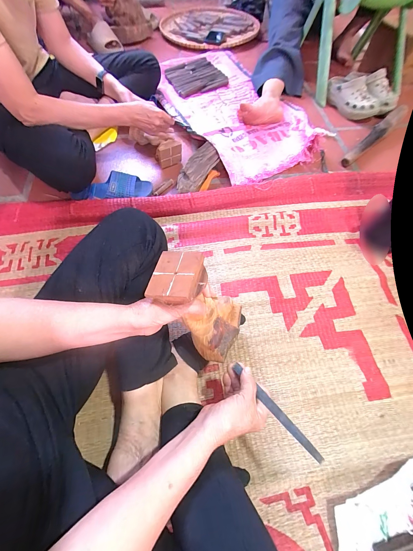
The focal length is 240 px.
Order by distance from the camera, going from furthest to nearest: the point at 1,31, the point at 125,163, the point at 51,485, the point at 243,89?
the point at 243,89 > the point at 125,163 > the point at 1,31 > the point at 51,485

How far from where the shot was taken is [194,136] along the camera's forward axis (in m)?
0.76

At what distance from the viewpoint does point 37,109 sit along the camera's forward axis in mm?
555

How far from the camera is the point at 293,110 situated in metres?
0.85

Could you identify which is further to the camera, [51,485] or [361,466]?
[361,466]

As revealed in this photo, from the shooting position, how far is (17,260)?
58.0cm

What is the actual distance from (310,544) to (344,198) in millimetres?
757

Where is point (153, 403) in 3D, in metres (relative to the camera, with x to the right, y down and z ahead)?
(-0.088, 0.213, 0.393)

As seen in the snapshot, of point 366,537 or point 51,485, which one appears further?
point 366,537

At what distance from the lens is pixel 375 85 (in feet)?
2.69

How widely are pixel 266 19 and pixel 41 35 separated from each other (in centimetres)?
110.3

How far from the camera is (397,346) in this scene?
1.645ft

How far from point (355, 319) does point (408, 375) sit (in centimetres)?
13.7

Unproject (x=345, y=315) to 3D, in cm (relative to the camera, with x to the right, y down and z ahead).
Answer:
(31.3, 9.0, 53.1)

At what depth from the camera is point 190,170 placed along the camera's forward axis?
656 millimetres

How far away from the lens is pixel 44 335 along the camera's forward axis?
304 millimetres

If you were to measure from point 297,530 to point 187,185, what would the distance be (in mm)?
731

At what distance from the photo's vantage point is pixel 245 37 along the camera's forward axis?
113.0 centimetres

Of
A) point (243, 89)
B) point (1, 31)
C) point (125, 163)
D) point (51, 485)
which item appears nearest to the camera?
point (51, 485)

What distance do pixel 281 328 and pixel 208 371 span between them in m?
0.18

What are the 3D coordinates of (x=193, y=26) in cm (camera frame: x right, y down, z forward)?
(-6.4, -126.8, 119.8)

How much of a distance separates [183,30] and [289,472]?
172.2 centimetres

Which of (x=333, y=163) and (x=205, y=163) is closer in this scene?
(x=205, y=163)
